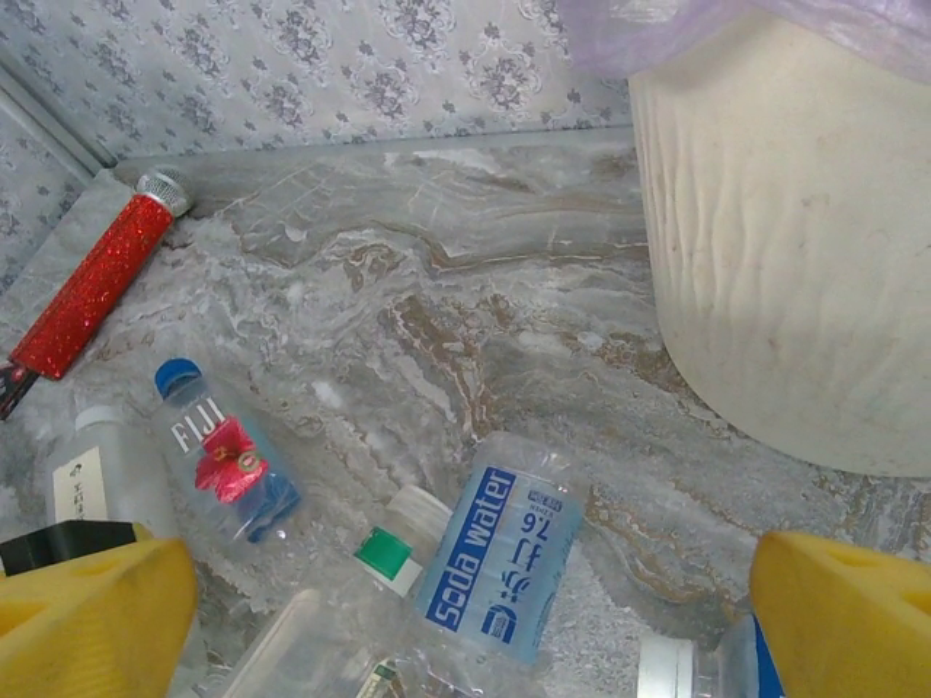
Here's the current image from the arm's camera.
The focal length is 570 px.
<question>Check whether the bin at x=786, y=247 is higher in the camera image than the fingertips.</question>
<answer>yes</answer>
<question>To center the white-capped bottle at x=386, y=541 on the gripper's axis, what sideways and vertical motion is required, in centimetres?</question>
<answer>4 centimetres left; 14 centimetres down</answer>
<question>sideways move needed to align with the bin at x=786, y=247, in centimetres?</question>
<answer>10 centimetres right</answer>
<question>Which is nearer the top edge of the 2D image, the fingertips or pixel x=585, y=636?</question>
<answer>the fingertips</answer>
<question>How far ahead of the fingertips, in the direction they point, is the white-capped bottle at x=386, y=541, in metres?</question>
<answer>approx. 0.15 metres</answer>
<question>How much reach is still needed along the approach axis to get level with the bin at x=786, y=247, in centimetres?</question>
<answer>approx. 10 centimetres</answer>
